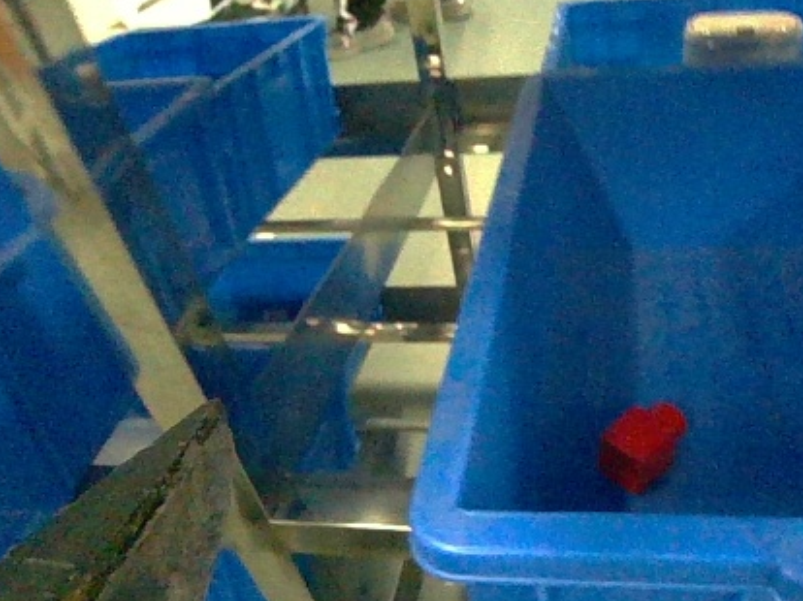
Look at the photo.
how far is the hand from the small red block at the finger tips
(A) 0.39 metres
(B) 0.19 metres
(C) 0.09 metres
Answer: A
